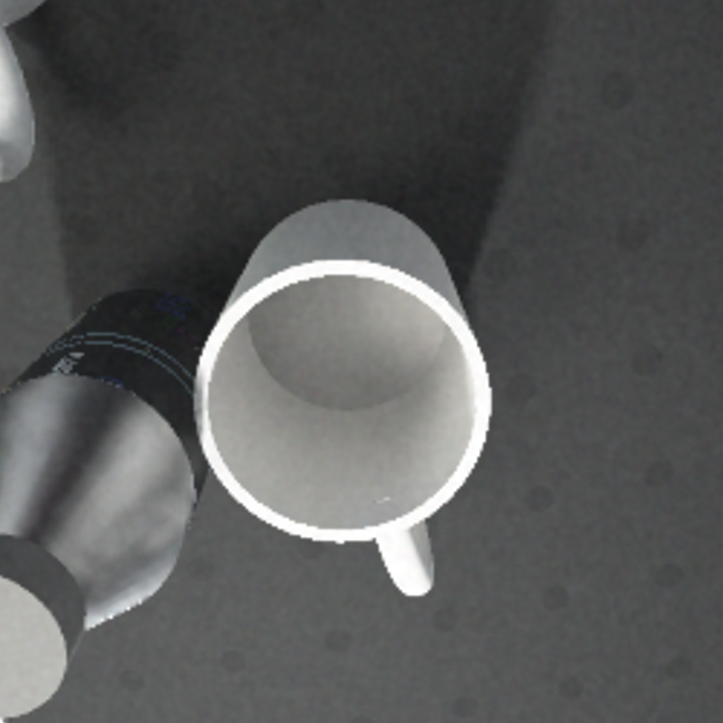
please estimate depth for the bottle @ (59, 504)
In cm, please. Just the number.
17.5
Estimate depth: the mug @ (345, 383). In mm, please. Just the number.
310
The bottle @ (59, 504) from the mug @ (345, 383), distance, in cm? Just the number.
14.5
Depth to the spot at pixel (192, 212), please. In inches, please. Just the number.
11.8
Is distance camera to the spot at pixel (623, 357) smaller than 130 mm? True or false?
false
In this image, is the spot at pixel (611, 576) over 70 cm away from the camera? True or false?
false
